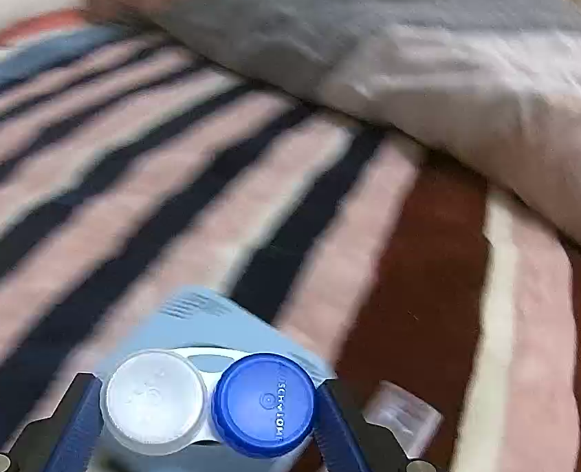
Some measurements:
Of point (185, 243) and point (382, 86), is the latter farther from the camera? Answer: yep
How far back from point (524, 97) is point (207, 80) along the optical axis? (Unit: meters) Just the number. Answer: 0.109
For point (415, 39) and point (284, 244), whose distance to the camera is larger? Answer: point (415, 39)
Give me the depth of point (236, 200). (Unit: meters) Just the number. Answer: 0.267
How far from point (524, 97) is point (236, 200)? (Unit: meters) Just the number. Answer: 0.252
